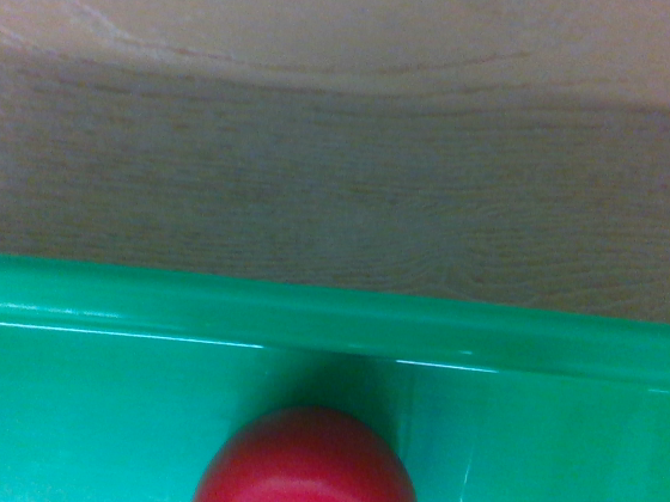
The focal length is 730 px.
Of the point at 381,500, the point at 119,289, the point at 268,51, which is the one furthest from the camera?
the point at 268,51

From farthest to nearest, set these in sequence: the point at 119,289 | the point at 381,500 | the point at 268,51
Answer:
the point at 268,51 > the point at 381,500 > the point at 119,289

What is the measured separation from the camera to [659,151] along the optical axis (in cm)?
28.5

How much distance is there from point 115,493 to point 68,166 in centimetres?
12.8

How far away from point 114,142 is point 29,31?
5.3cm

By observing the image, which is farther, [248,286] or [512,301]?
[512,301]

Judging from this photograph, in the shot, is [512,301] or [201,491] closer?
[201,491]

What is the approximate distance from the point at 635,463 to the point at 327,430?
13.1 centimetres

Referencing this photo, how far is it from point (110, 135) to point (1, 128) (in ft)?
0.137

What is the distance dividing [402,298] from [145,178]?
0.157 metres

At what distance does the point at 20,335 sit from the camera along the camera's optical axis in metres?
0.284

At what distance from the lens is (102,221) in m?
0.287

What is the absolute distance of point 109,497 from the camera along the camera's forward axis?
0.286 m

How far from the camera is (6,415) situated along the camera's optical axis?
0.285 meters

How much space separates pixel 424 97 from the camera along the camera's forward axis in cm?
28.5

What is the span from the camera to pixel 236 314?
15.8 cm

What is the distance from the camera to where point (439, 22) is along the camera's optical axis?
0.284 metres

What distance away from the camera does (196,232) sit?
0.941 feet

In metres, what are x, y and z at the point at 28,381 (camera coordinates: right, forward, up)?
(-0.119, 0.285, -0.051)

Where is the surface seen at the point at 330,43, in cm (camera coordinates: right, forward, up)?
(-0.2, 28.4, 8.0)

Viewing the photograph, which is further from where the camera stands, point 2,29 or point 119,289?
point 2,29

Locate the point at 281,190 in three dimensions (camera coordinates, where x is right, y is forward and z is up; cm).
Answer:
(-2.1, 28.6, 2.4)

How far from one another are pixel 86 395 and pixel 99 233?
0.206 ft
